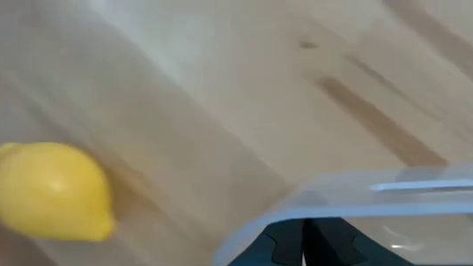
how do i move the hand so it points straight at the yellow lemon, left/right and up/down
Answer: 10.8cm left, then 0.3cm up
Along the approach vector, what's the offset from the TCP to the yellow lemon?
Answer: 1.4cm
